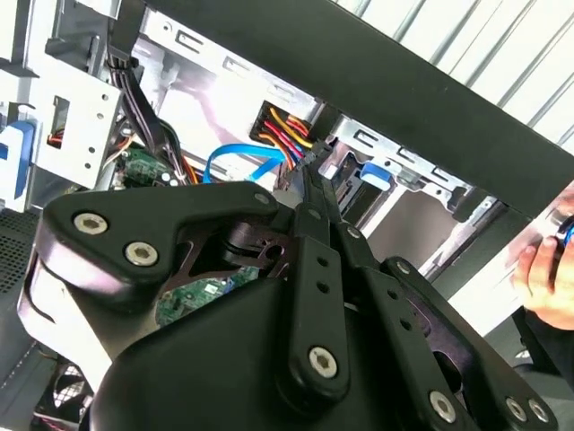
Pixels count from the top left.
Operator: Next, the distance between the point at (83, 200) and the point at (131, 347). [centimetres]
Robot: 3.6
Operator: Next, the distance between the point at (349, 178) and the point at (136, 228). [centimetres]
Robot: 14.3
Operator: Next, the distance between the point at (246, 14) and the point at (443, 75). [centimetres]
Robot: 8.7
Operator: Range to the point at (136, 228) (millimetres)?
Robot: 79
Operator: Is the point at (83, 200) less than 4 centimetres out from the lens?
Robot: nope
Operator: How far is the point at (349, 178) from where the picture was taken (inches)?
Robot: 7.9
